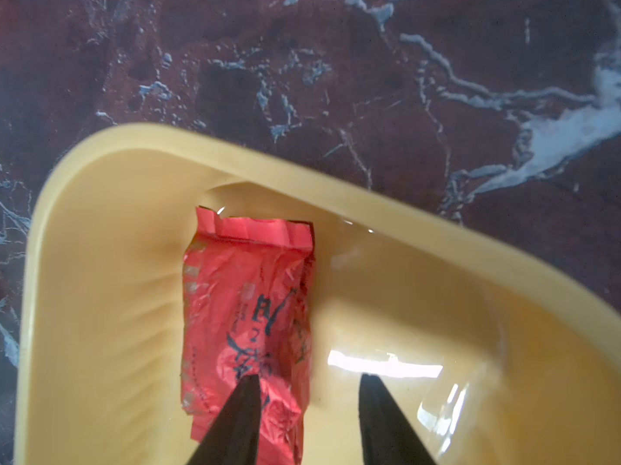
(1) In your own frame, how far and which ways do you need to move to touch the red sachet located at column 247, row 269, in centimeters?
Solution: Left: 2.4 cm / up: 2.4 cm / forward: 2.8 cm
